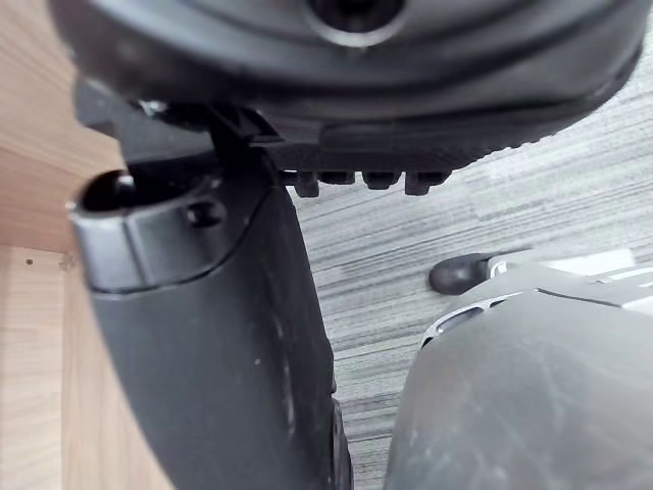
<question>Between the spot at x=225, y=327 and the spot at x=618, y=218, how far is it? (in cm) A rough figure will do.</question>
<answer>70 centimeters</answer>
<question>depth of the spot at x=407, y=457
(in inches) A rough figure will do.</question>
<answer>3 inches</answer>
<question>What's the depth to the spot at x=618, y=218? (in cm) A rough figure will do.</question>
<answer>52 centimeters</answer>
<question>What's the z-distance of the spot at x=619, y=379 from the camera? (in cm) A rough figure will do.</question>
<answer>7 centimeters</answer>
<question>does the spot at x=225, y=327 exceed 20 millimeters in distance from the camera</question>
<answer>yes</answer>
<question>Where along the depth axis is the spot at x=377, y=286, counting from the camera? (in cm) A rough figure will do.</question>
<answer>63 centimeters</answer>
